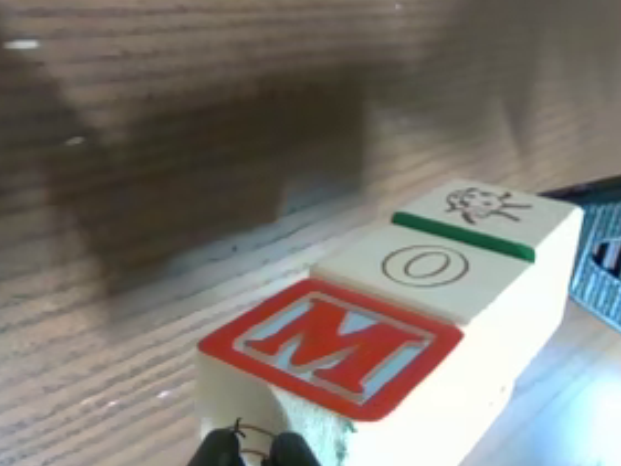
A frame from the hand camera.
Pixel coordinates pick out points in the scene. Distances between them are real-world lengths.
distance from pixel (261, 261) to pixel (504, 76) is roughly 13.0 centimeters
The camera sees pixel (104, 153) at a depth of 12.1 centimeters.
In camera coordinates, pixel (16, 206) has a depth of 10.9 centimeters.
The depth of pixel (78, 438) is 13.1 centimeters.
